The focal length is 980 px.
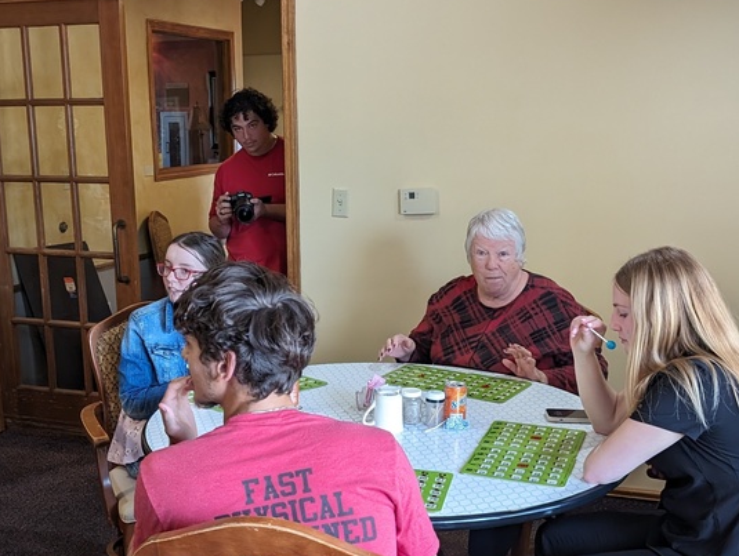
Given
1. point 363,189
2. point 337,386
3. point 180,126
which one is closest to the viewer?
point 337,386

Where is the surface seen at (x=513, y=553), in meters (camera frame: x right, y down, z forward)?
(0.41, 0.79, 2.78)

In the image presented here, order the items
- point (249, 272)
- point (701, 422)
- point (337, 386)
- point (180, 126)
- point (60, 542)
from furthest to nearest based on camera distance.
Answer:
point (180, 126) → point (60, 542) → point (337, 386) → point (701, 422) → point (249, 272)

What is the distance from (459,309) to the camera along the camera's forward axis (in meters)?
3.16

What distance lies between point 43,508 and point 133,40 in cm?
255

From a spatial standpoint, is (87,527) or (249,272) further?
(87,527)

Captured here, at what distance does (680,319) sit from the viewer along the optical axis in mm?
2025

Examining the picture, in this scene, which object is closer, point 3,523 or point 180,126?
point 3,523

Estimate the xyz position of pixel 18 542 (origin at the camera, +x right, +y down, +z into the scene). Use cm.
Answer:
(-123, 92, 329)

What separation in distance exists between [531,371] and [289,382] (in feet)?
5.04

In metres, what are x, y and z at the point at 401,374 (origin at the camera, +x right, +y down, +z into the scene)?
(0.09, 0.29, 2.89)

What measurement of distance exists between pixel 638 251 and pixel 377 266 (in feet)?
3.21

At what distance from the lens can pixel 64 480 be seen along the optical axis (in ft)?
12.8

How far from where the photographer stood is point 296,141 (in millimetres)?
3921

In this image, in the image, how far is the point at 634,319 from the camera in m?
2.06

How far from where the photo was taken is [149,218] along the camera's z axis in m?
5.07

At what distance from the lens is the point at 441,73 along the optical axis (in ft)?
12.2

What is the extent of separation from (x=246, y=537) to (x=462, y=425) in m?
1.25

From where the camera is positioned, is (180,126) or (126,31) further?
(180,126)

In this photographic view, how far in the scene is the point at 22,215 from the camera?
455cm

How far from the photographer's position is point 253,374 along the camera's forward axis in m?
1.50

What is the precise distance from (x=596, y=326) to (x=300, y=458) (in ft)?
4.10

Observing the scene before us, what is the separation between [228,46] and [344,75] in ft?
8.99
